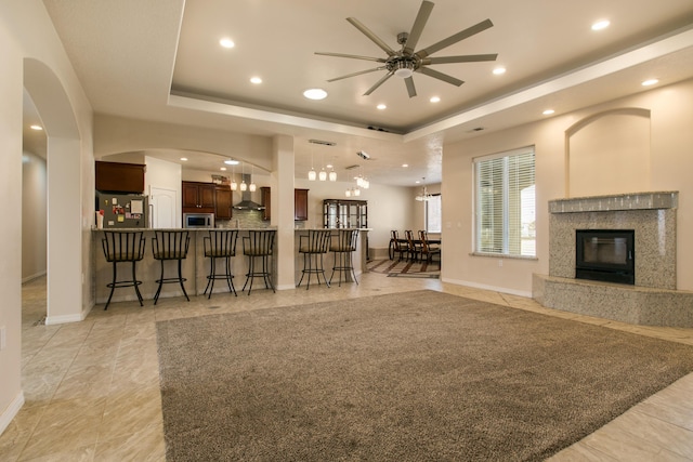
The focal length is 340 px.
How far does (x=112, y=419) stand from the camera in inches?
73.3

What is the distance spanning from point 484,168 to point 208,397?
567 cm

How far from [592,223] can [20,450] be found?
5705mm

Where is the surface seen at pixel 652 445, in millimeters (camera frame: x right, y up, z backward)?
(1476, -1034, -1637)

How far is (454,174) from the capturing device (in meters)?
6.56

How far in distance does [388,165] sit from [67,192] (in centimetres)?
658

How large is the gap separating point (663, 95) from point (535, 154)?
1.55 m

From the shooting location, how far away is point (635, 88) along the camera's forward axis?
13.1ft

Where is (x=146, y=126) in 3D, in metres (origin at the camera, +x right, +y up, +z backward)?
(-2.94, 1.55, -5.00)

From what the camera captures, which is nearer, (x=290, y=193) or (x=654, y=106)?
(x=654, y=106)

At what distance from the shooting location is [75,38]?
2844mm

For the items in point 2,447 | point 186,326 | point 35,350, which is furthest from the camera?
point 186,326

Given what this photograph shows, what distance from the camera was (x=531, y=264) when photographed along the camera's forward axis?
17.3 ft

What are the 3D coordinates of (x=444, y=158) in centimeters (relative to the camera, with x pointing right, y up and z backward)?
(195, 144, -674)

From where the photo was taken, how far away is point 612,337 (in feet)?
10.7

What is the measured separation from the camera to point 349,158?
8.00 m

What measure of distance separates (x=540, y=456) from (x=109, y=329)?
12.7ft

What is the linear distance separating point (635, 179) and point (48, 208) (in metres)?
6.89

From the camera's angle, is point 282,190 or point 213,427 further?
point 282,190

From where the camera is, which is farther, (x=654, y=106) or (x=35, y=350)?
(x=654, y=106)

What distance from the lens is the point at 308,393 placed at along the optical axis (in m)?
2.11

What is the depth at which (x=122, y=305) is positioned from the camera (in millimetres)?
4582

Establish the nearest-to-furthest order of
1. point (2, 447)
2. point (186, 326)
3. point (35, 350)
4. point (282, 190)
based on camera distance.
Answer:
point (2, 447) < point (35, 350) < point (186, 326) < point (282, 190)
